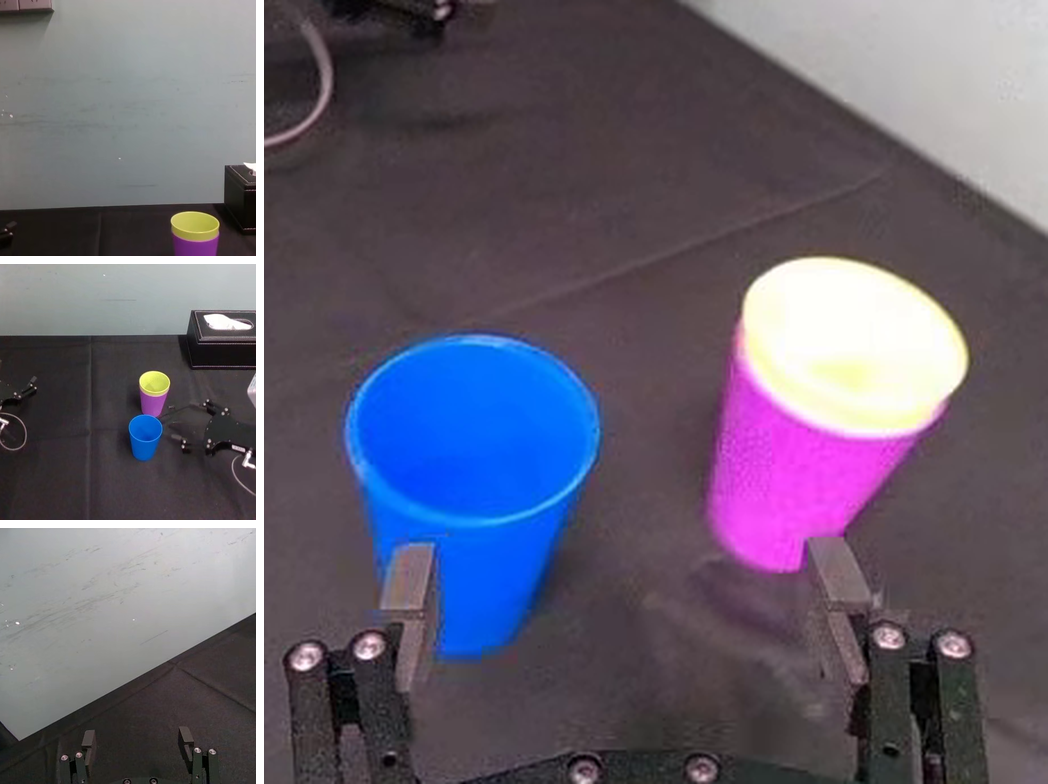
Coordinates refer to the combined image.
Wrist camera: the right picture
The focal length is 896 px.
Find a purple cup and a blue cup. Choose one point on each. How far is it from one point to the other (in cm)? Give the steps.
Purple cup: pixel (793, 481), depth ≈ 26.4 cm
Blue cup: pixel (478, 477), depth ≈ 28.3 cm
Difference in the image plane ≈ 9.5 cm
Depth difference = 28.3 - 26.4 = 1.9 cm
Distance = √(difference in the image plane² + depth difference²) = √(9.5² + 1.9²) = 9.7 cm
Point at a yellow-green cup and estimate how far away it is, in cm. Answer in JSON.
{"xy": [851, 350], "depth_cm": 25.7}
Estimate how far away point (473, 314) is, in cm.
38.4
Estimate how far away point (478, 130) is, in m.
0.501
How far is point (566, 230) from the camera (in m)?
0.440
